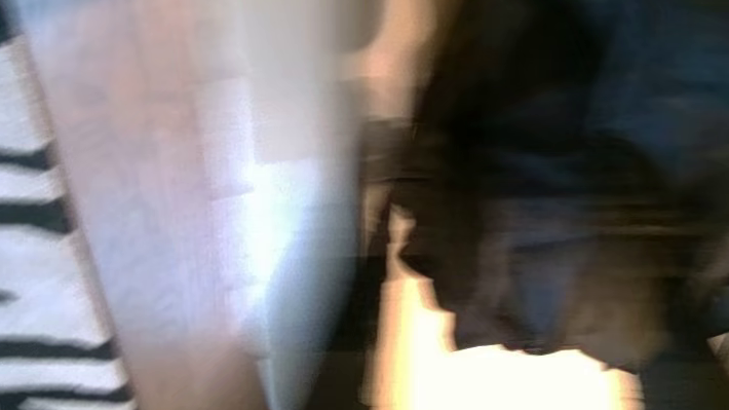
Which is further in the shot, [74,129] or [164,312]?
[164,312]

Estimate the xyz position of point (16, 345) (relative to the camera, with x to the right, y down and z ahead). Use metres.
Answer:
(-0.363, 0.148, 0.739)

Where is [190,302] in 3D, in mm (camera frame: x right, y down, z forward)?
(-179, 101, 715)

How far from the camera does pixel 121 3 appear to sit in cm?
51.5

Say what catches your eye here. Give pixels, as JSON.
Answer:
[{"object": "dark fabric", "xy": [659, 104]}]

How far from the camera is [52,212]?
2.079 feet

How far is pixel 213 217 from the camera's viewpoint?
25.34 inches

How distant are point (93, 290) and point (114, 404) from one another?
183 millimetres

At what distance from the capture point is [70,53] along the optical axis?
540 millimetres

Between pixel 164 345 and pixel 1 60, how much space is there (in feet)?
1.137

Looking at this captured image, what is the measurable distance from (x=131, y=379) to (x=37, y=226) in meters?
0.231

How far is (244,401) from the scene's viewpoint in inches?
32.07

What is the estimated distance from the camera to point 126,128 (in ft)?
1.916

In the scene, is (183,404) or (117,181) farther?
(183,404)

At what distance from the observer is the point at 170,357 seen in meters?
0.766

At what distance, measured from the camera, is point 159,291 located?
0.703 meters

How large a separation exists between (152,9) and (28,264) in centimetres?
30.2
